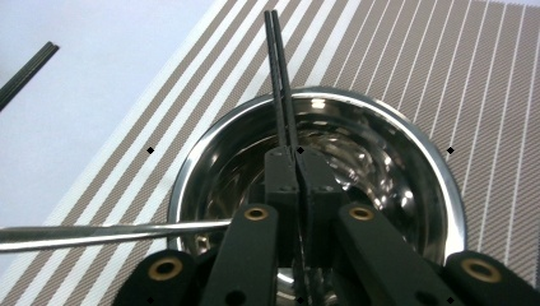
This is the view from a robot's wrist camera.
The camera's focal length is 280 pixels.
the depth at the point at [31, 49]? Depth: 32.6 centimeters.
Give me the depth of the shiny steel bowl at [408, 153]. Estimated at 13.9 centimeters.
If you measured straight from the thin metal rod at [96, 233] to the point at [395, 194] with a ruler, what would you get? Roughly 14.3 centimeters in a straight line.
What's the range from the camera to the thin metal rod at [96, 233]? Maybe 10.0 centimeters.
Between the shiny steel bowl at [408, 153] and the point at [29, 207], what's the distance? Around 27.9 centimeters, point to point.
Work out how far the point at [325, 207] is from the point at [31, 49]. Somewhere around 41.2 centimeters.
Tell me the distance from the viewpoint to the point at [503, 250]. That's 15.1 centimeters.
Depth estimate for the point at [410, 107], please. I'd say 20.1 centimeters.
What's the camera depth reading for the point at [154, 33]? It's about 29.4 centimeters away.
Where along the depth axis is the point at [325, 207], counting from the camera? About 7.6 centimeters from the camera.
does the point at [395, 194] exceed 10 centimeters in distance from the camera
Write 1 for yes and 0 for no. 1
